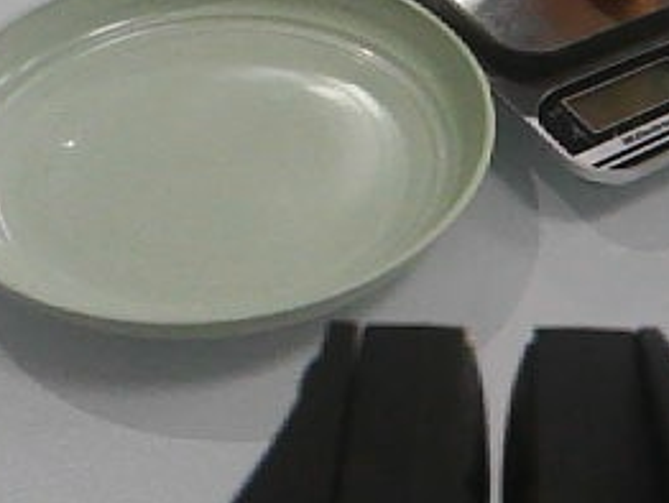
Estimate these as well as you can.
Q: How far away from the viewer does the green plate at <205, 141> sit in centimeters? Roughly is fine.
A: ~47cm
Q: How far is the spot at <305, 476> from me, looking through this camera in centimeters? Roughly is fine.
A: ~9cm
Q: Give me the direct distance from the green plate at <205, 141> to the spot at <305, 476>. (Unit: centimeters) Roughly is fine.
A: ~39cm
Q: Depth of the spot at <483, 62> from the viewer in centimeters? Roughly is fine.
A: ~47cm
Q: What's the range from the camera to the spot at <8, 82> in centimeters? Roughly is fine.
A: ~48cm
